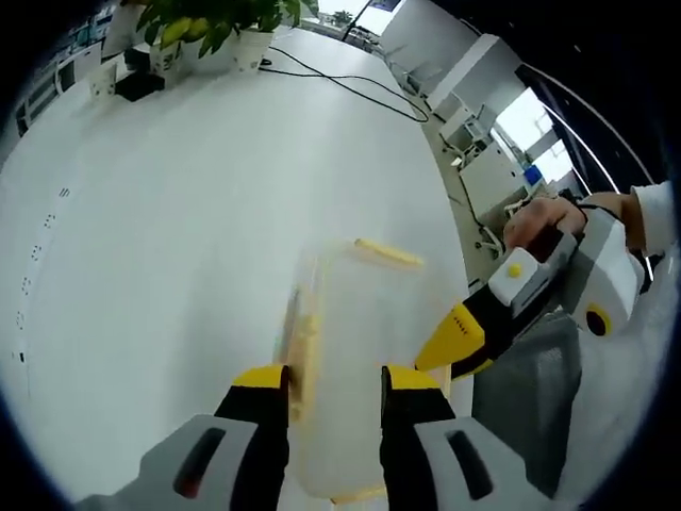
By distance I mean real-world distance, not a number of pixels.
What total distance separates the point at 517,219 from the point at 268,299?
7.88 inches

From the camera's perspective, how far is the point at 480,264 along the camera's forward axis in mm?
1912

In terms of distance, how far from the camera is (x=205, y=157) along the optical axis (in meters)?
0.211

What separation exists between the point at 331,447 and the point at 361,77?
87.5 cm

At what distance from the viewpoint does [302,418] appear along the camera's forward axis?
15.4 cm

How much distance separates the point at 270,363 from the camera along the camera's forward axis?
164 millimetres

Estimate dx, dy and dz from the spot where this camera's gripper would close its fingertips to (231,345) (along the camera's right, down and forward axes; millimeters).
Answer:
(-81, 14, 32)

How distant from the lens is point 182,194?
0.183m

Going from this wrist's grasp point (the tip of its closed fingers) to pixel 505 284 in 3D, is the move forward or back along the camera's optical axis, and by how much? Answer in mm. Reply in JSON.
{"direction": "back", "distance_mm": 25}

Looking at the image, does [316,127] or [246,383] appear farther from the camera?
[316,127]

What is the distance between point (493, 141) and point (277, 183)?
10.222 ft

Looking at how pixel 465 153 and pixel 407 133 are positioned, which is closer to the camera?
pixel 407 133

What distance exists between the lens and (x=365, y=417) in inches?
6.89

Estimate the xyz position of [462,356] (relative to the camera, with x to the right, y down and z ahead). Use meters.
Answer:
(0.074, 0.054, 0.109)

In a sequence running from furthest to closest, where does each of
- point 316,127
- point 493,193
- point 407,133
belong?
point 493,193, point 407,133, point 316,127

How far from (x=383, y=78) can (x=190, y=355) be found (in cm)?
103.2

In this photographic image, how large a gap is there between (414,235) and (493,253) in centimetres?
248.5

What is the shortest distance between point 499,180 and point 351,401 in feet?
8.772

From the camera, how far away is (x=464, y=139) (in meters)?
2.699

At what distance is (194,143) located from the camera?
0.211 m

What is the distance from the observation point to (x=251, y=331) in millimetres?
169

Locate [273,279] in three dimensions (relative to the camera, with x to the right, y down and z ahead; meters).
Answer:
(-0.055, 0.014, 0.194)

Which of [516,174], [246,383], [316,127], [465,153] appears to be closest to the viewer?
[246,383]

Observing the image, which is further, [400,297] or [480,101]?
[480,101]

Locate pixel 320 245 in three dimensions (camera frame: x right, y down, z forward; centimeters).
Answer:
(-1.6, -1.9, 22.9)

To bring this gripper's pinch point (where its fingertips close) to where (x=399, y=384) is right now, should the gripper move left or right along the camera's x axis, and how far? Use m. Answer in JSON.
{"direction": "right", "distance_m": 0.030}

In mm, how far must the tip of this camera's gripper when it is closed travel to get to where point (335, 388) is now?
79
